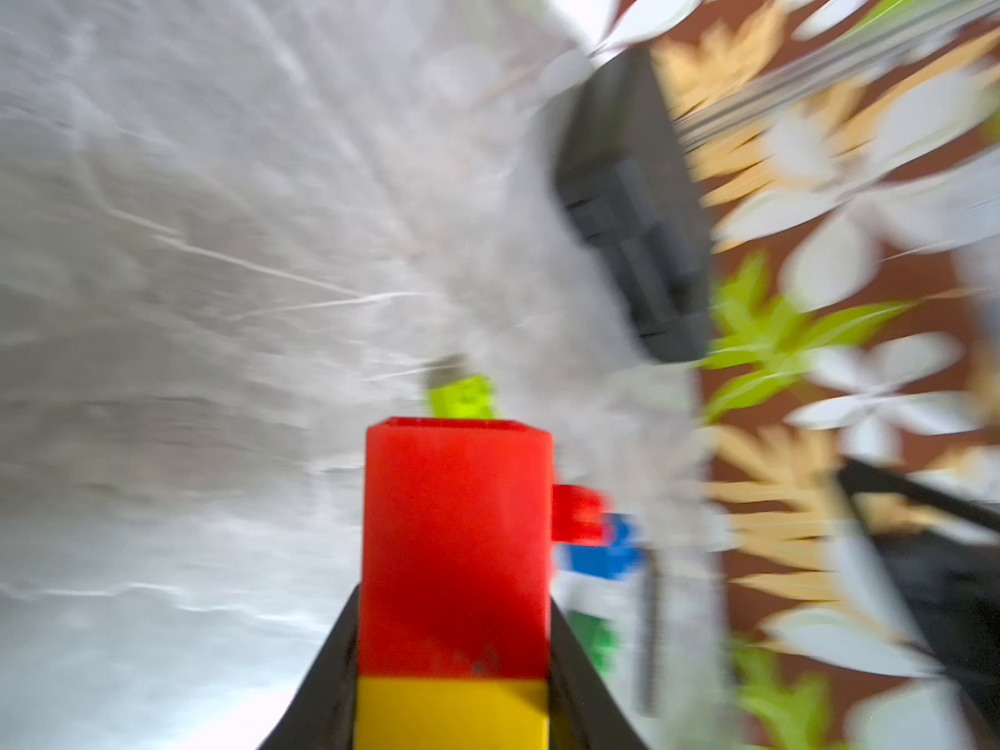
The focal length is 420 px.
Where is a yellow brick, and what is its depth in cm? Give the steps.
Pixel: (414, 714)
Edge pixels: (356, 713), (547, 713)
Size in the image = 547 - 356 = 191 px
True size ≈ 3.1 cm
Distance from the camera = focal length · true size / size in the image = 420 · 3.1 / 191 = 6.8 cm
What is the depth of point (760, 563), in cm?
56.0
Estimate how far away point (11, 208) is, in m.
0.119
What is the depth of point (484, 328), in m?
0.264
